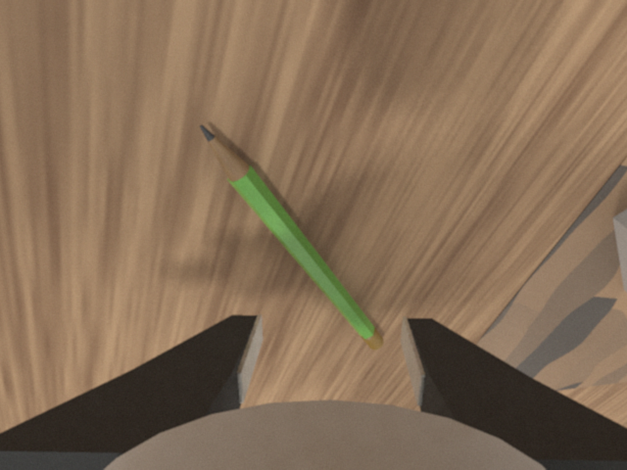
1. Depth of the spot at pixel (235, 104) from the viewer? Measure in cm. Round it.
9 cm
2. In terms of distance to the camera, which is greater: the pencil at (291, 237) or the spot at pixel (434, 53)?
the pencil at (291, 237)
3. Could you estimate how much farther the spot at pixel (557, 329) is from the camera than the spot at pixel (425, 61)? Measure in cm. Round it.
11 cm
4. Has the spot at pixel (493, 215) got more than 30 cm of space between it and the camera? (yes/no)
no
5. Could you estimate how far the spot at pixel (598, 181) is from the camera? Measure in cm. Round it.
14 cm
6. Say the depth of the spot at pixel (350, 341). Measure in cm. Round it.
17 cm
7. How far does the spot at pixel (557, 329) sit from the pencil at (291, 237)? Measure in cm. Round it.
18 cm
